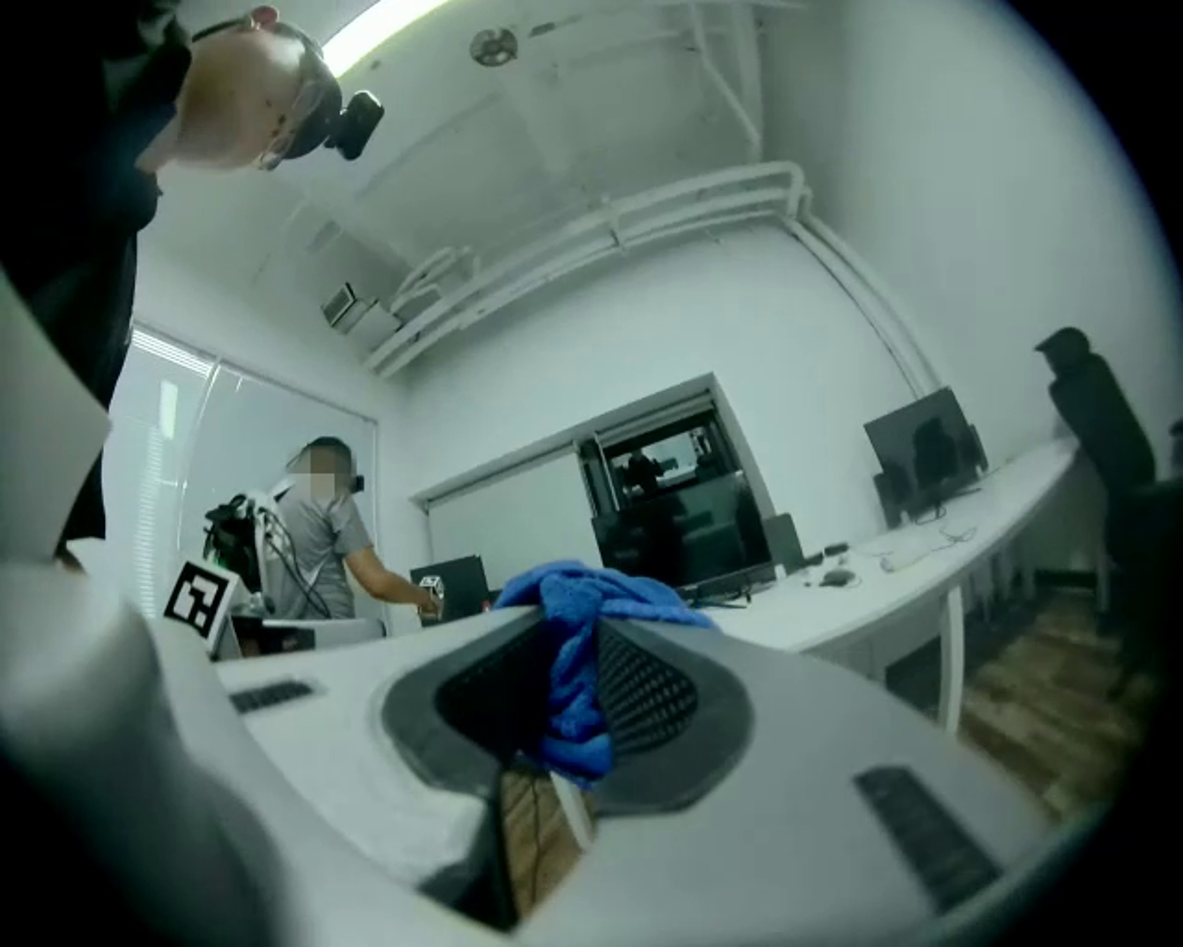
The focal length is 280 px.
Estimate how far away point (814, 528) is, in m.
0.983
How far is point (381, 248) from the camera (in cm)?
161.4
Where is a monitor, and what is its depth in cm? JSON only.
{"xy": [688, 537], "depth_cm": 97.0}
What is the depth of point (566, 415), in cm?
154.6
